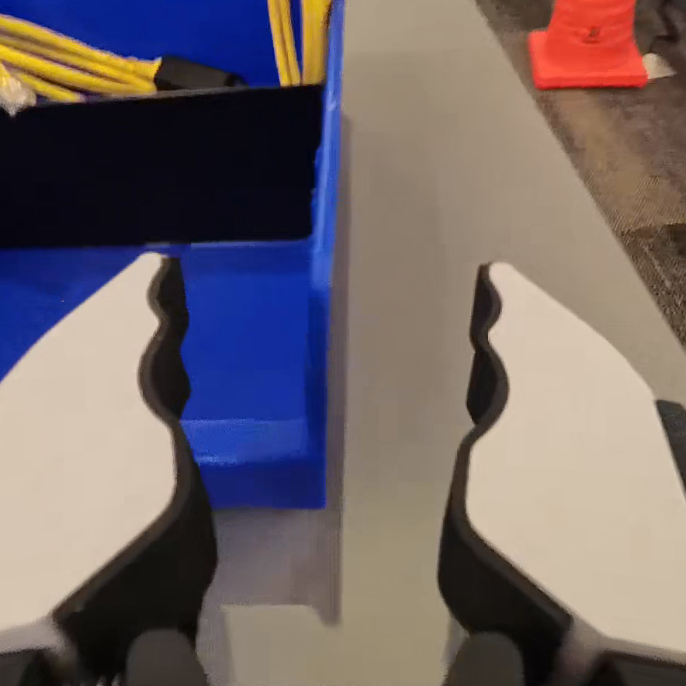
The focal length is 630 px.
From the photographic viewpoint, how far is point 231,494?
0.18 metres

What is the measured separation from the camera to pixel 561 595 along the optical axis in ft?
0.22

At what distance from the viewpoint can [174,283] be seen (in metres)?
0.12

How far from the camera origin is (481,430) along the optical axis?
0.296ft

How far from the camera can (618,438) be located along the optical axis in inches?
3.33

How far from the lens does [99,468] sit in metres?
0.08

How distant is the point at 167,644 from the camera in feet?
0.20

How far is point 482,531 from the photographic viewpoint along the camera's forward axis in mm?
72

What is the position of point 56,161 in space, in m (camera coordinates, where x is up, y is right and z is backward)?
(0.079, -0.124, -0.262)

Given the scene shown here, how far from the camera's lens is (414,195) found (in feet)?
1.04
